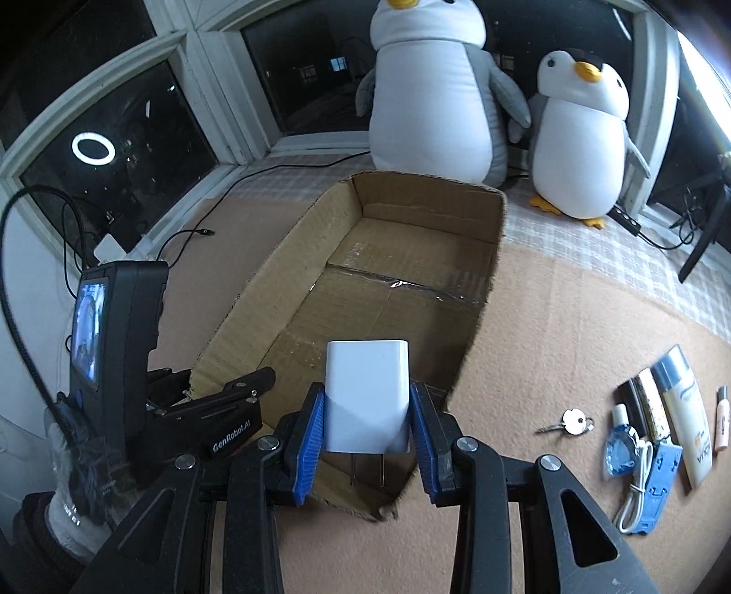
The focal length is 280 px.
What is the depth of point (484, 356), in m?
0.209
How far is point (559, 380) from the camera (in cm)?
18.3
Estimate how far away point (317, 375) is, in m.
0.221
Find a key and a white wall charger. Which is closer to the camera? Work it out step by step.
Key: pixel (574, 421), depth: about 16.2 cm
White wall charger: pixel (366, 374), depth: about 11.2 cm
Compare the depths: 11.2 < 16.2
Answer: white wall charger
